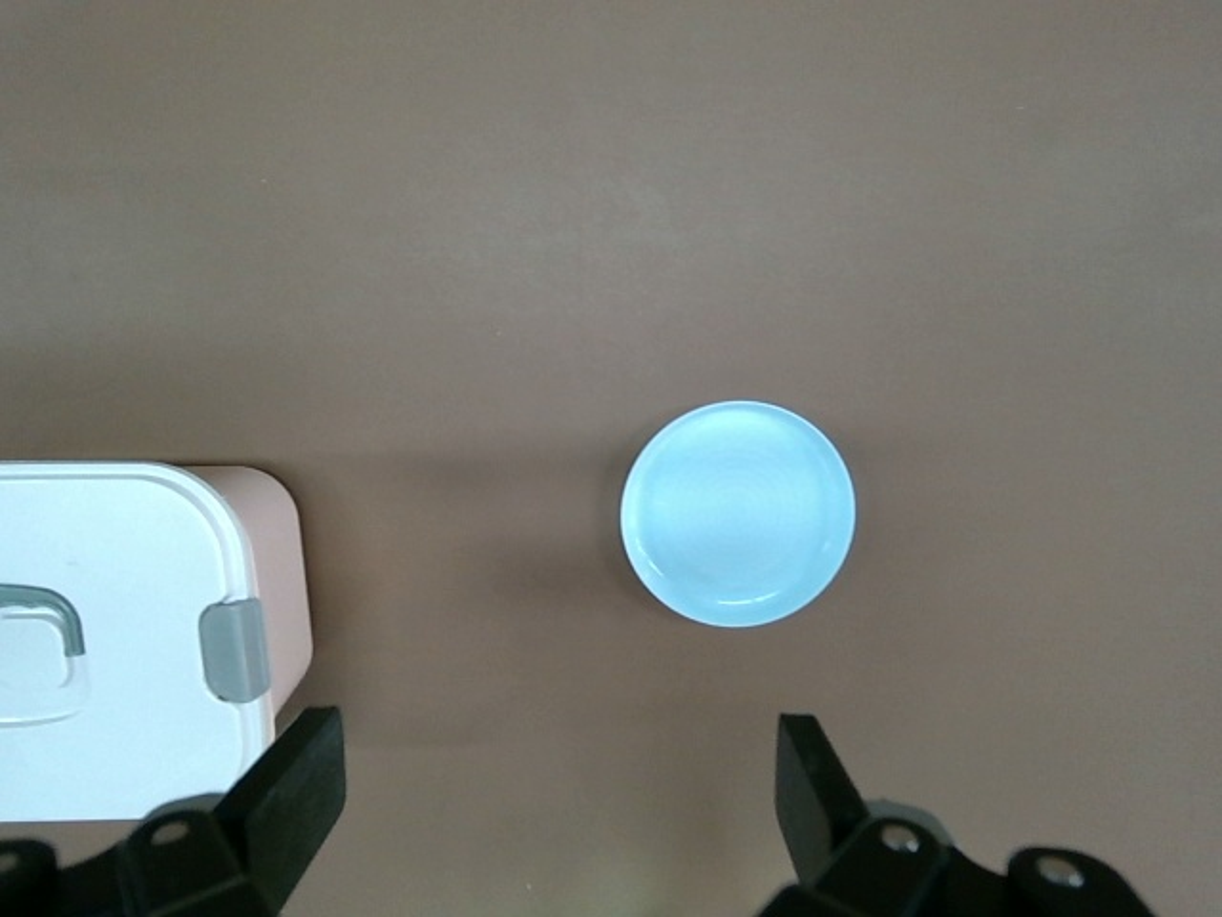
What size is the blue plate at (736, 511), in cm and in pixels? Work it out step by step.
True span ~ 18.4 cm
Opposite edges: (621, 513), (854, 513)
Apparent span = 854 - 621 = 233 px
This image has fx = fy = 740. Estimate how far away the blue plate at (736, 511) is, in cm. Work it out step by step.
Distance from the camera = focal length * true span / apparent span = 740 * 18.4 / 233 = 58.4 cm
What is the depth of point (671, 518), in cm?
59.7
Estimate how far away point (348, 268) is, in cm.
57.1
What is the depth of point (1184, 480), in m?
0.592
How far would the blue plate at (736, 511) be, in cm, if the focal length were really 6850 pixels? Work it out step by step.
Distance from the camera = focal length * true span / apparent span = 6850 * 18.4 / 233 = 540.9 cm
